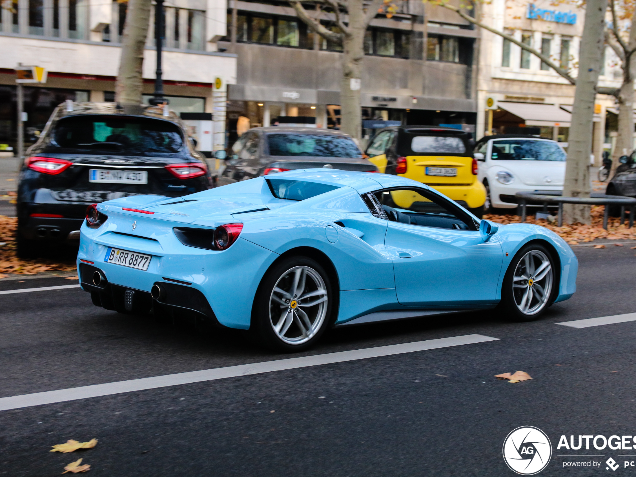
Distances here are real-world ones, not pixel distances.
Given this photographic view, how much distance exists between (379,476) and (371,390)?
3.82 feet

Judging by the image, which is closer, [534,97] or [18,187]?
[18,187]

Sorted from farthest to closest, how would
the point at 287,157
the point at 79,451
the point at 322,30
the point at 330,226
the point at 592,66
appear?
1. the point at 322,30
2. the point at 592,66
3. the point at 287,157
4. the point at 330,226
5. the point at 79,451

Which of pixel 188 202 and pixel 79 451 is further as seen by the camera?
pixel 188 202

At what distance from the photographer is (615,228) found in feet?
46.6

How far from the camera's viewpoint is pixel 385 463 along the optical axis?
338 centimetres

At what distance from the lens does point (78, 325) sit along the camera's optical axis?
5805 millimetres

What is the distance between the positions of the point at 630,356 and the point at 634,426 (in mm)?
1481

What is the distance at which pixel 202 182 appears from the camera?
318 inches

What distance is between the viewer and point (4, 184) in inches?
769

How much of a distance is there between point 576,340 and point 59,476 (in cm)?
393

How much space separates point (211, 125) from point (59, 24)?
292 inches

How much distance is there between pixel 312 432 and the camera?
3.72m

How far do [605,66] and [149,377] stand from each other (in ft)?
169

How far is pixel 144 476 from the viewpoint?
10.4 ft

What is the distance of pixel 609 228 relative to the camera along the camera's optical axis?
14039mm

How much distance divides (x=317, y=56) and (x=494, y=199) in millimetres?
25593

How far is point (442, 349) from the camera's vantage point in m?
5.39

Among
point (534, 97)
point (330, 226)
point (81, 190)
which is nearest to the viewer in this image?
point (330, 226)

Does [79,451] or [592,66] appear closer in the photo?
[79,451]

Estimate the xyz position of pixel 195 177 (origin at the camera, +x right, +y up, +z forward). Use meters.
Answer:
(-1.25, 0.62, 8.04)

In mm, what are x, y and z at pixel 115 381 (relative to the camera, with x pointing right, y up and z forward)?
(-1124, -795, 4409)

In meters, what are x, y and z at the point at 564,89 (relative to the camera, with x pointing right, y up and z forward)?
(15.02, 9.10, 48.21)
